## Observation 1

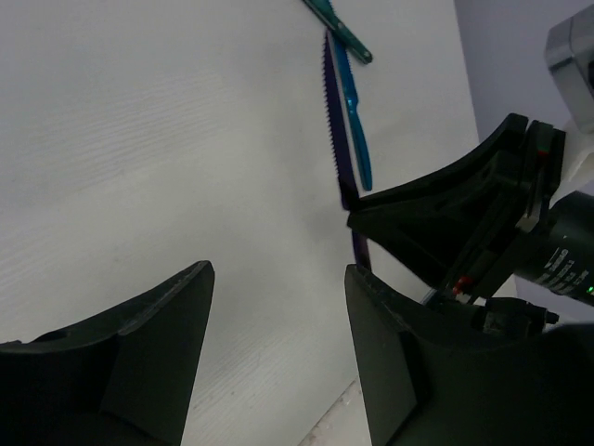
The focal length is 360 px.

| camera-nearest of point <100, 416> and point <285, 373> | Point <100, 416> |
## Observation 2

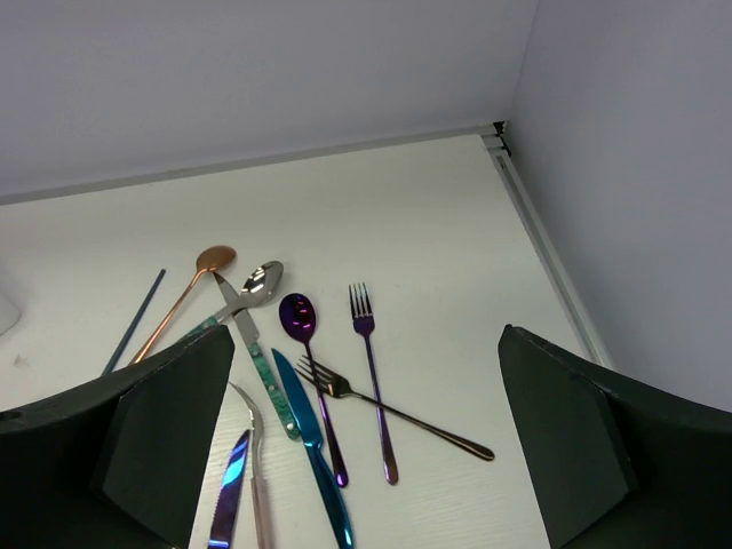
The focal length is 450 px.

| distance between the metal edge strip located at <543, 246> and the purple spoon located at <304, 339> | 31.7 cm |
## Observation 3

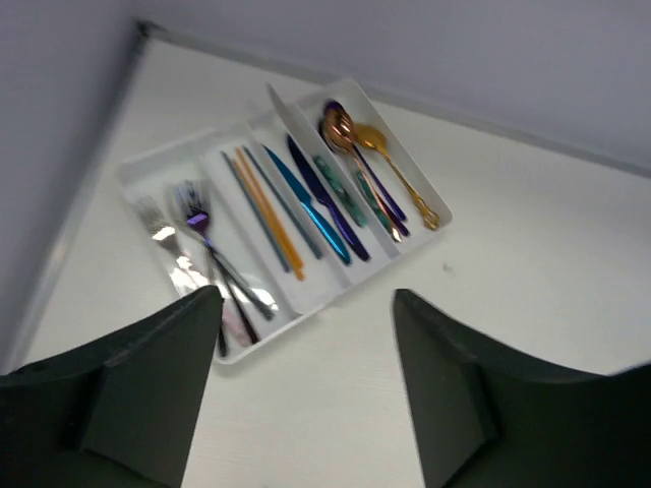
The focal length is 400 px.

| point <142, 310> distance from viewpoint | 45.0 cm |
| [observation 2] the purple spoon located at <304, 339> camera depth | 49.5 cm |
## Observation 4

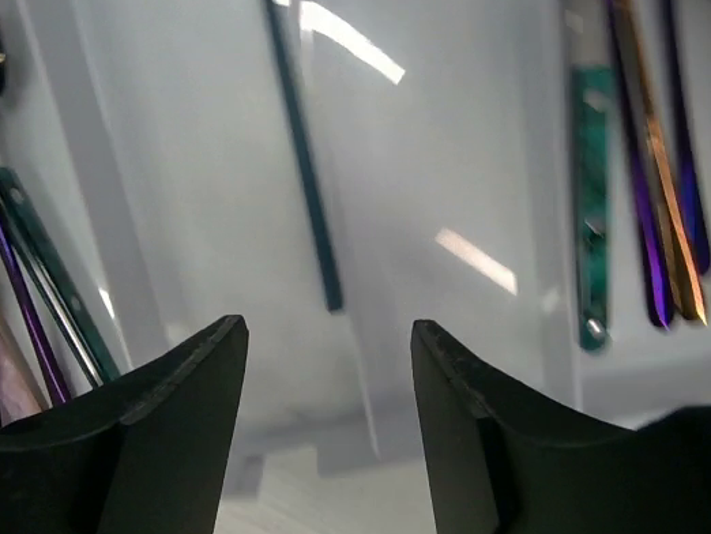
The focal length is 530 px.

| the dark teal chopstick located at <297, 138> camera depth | 21.2 cm |
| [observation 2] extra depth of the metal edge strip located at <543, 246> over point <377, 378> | 9.3 cm |
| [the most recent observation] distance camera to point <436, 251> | 22.5 cm |
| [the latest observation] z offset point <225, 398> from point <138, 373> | 3.0 cm |
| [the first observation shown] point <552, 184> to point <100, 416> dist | 18.9 cm |
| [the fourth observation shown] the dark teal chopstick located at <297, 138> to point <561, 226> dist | 11.6 cm |
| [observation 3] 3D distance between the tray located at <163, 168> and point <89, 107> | 13.0 cm |
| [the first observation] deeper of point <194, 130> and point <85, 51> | Point <194, 130> |
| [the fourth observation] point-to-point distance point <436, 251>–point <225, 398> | 12.2 cm |
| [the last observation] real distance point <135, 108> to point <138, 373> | 14.3 cm |
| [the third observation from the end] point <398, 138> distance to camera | 68.3 cm |
